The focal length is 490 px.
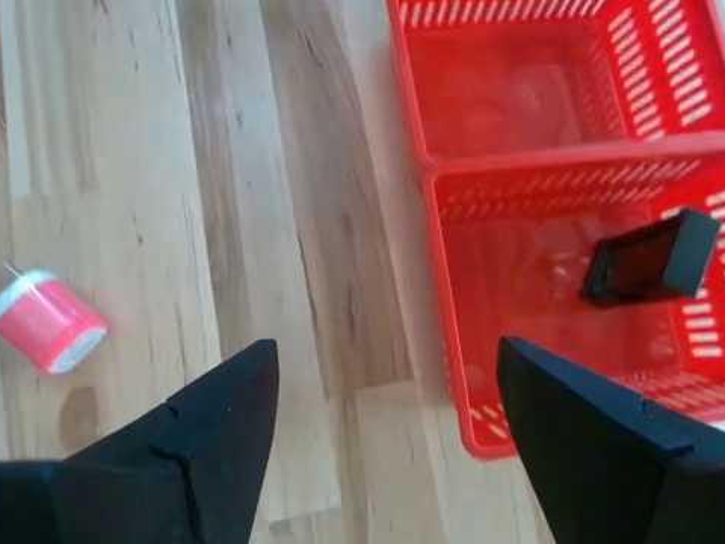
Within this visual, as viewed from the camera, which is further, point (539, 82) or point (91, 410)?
point (539, 82)

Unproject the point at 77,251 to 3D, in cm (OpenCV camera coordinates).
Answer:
(-13.7, -1.0, 22.9)

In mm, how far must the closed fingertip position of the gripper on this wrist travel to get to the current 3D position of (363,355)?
130

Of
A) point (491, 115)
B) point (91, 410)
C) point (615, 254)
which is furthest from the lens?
point (491, 115)

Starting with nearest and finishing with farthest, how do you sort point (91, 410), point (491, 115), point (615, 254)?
point (91, 410)
point (615, 254)
point (491, 115)

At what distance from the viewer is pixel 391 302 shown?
9.61 inches

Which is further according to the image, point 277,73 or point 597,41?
point 597,41

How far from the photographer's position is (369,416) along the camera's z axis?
0.763 feet

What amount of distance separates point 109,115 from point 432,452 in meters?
0.232

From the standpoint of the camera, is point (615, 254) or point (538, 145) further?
point (538, 145)

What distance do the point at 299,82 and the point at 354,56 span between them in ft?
0.112

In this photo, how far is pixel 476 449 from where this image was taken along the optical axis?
0.585 feet

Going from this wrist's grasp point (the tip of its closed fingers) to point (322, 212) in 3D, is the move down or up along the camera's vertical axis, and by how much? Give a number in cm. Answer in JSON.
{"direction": "up", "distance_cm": 4.9}

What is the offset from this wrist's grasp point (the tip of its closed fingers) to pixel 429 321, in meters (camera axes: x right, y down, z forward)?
(0.026, 0.006, 0.135)

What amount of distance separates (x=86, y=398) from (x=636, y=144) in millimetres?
268

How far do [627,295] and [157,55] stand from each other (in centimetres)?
26.3

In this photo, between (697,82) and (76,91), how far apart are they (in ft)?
1.009

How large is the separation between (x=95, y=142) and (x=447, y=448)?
23.0cm

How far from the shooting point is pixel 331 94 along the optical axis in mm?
261

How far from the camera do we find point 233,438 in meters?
0.074

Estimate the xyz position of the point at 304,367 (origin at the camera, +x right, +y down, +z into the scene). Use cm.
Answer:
(-2.8, 4.6, 23.3)

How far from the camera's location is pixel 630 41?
268 millimetres

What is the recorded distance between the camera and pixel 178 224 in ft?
0.781

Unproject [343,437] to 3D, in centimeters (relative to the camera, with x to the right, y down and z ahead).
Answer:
(-0.9, 7.8, 22.9)

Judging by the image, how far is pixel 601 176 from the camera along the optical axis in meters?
0.223

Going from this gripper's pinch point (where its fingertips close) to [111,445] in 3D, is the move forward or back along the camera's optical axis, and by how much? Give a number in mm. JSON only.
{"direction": "back", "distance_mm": 49}

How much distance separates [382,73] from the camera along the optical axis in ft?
0.876
